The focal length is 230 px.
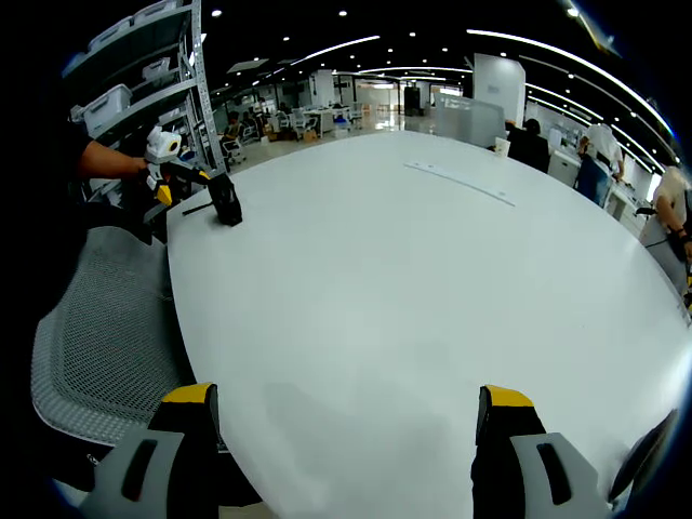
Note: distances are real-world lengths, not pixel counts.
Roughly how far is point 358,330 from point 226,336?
5.26 inches

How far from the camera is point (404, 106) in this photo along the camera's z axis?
4566mm

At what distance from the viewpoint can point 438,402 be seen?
15.0 cm

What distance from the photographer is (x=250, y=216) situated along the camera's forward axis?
1.214 ft

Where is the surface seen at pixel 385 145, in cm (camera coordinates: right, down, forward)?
(11.9, -41.7, 64.6)

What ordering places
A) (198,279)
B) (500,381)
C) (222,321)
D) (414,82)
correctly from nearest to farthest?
(500,381) < (222,321) < (198,279) < (414,82)

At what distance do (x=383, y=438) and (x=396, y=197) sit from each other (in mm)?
354

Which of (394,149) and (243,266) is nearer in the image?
(243,266)

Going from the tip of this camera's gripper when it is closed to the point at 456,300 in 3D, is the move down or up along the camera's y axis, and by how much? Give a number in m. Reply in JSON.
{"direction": "up", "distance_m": 0.036}

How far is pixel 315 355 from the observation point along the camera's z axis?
18.9cm

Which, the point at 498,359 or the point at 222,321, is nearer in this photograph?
the point at 498,359

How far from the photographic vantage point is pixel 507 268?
0.24m

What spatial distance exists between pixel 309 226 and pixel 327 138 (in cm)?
433.3

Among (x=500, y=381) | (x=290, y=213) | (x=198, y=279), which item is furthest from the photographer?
(x=290, y=213)

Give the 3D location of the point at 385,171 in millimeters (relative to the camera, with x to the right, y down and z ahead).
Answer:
(82, -230, 468)

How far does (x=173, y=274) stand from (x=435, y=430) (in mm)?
389

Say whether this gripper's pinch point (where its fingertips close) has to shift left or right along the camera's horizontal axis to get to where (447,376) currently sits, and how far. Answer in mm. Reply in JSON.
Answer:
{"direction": "right", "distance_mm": 78}

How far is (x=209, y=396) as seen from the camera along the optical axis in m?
0.08

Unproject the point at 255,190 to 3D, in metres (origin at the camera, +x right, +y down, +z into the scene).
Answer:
(-0.207, -0.188, 0.458)

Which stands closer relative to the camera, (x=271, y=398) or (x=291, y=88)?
(x=271, y=398)

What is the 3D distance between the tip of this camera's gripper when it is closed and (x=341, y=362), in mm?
60

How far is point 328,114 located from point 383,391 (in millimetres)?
4917

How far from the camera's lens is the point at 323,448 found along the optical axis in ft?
0.43

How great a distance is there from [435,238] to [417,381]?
0.19 m

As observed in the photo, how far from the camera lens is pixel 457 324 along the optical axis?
0.648 feet

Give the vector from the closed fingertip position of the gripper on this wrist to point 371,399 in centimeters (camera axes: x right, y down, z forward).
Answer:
(1.4, 3.5, 3.4)

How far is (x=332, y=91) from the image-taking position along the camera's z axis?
409.7 centimetres
